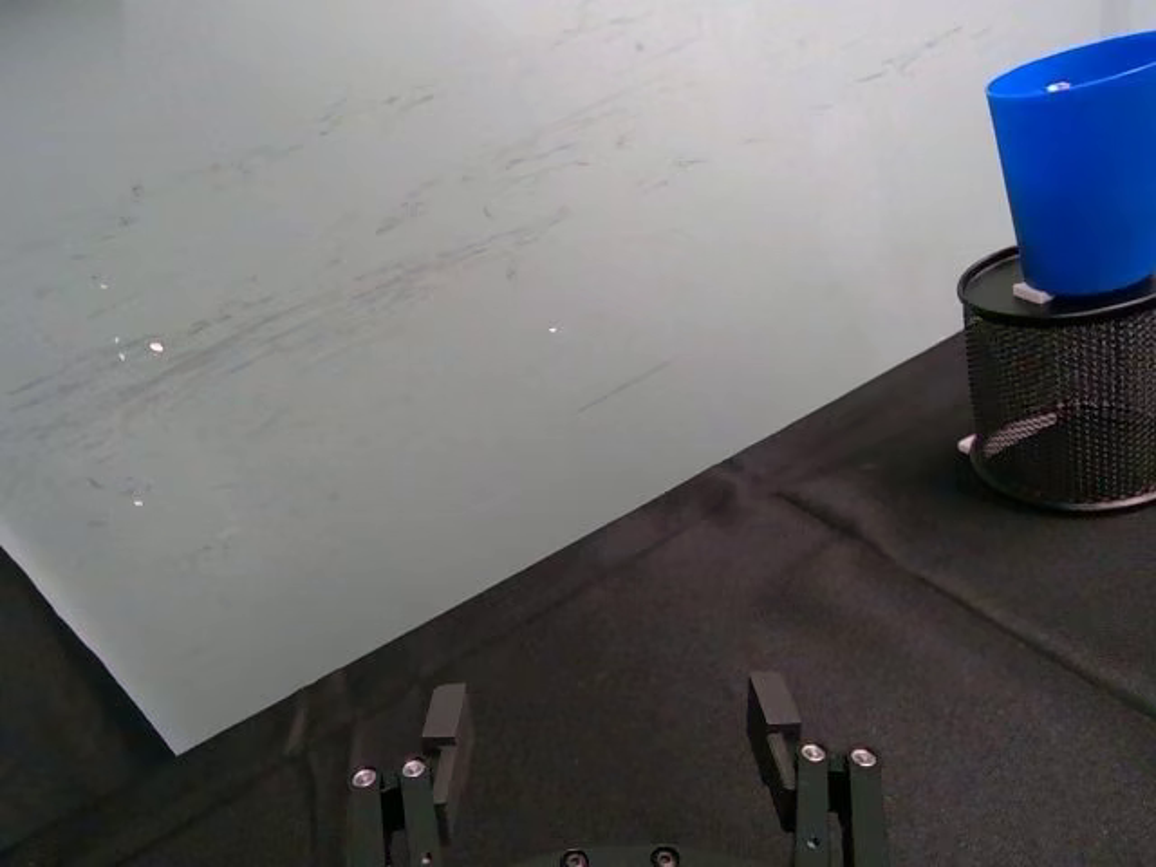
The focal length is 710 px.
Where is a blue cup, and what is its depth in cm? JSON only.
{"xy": [1073, 112], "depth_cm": 24.0}
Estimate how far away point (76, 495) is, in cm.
61.2
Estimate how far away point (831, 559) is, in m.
0.34
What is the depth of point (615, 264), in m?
0.71
